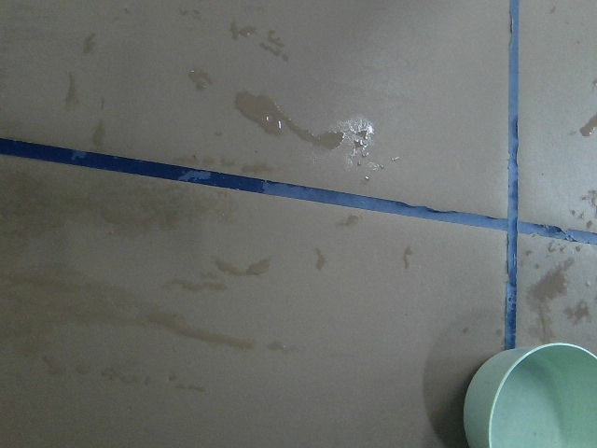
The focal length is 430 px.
What's the camera's distance to the spot at pixel (256, 184)? [cm] A rough figure will do.
Roughly 31cm.
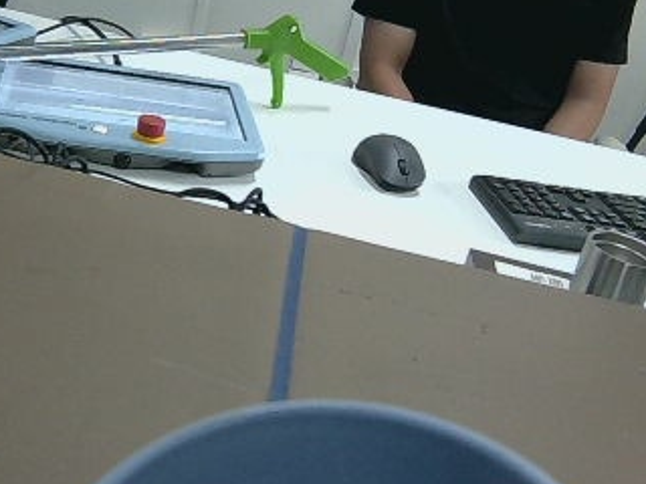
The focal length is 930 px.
What's the camera's distance to the spot at pixel (410, 228)? [cm] A rough figure will do.
Roughly 96cm.
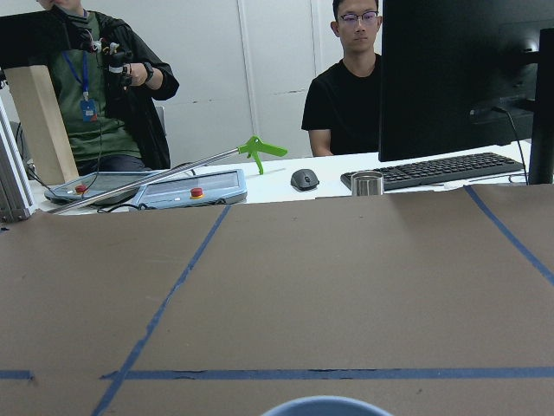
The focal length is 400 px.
What's the camera's distance to the spot at pixel (301, 269)? [cm] A rough figure will do.
Roughly 47cm.
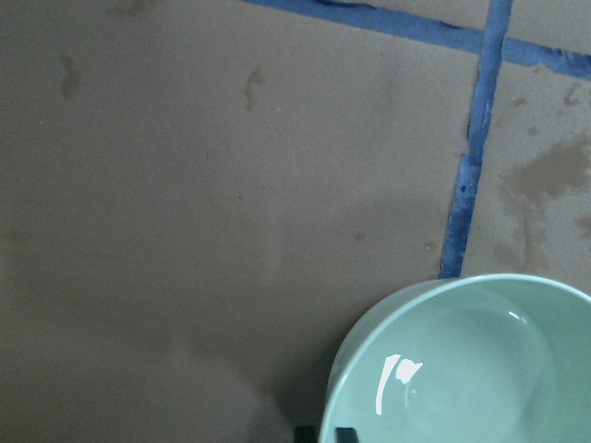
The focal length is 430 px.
What's the camera's distance to the spot at pixel (268, 137)? [cm] A rough figure will do.
Roughly 17cm.
